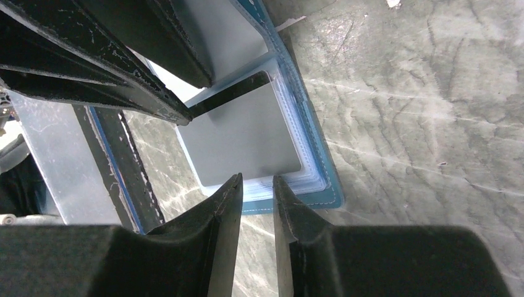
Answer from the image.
Question: Grasp planning: width of the grey card near (237, 140)? Tell me briefly.
Answer: About 4.8 cm across.

Question: Tell me the distance from the camera to the grey card near (237, 140). Tell me briefly.
Answer: That's 16.1 cm.

